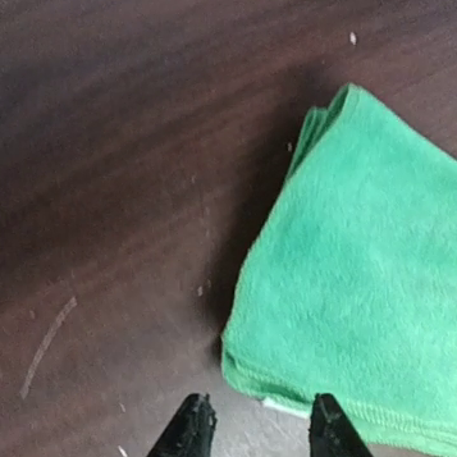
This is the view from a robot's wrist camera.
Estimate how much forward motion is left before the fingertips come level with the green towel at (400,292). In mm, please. around 100 mm
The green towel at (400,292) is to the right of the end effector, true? yep
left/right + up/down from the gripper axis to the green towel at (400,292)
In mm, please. 69 mm to the right, 42 mm down
